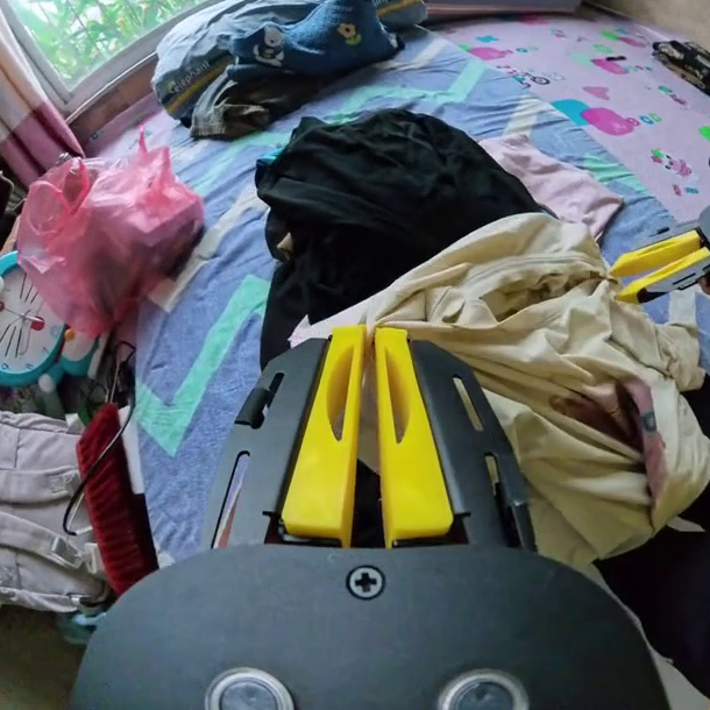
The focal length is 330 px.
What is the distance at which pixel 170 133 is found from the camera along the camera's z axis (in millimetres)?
888

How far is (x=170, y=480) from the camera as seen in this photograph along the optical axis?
0.43 metres

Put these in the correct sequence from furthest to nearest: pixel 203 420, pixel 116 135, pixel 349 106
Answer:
pixel 116 135 > pixel 349 106 > pixel 203 420

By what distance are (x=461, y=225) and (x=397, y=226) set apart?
65 mm

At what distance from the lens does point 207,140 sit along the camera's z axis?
30.17 inches

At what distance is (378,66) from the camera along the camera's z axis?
28.28 inches

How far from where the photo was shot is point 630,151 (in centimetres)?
48.7

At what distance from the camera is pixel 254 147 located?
26.83 inches

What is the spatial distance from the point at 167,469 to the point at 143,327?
0.911 ft

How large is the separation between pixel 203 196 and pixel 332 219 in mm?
527

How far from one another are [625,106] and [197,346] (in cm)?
120.4

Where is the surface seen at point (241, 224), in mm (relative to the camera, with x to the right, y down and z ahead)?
(-222, -248, 582)

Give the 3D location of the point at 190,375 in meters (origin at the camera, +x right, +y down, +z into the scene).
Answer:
(-0.260, 0.034, 0.485)

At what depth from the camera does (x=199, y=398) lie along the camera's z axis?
0.47 metres

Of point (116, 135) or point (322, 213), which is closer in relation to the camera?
point (322, 213)

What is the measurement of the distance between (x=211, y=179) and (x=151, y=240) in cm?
25.3

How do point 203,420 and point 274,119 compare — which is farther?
point 274,119

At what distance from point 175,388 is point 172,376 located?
22 mm

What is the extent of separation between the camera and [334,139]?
322 millimetres

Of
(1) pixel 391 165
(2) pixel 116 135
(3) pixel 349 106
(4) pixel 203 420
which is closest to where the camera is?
(1) pixel 391 165

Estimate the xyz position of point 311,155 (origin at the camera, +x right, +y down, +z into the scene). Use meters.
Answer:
(-0.055, -0.232, 0.341)

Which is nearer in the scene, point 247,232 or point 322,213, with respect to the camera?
point 322,213

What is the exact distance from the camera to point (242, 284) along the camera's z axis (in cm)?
52.2
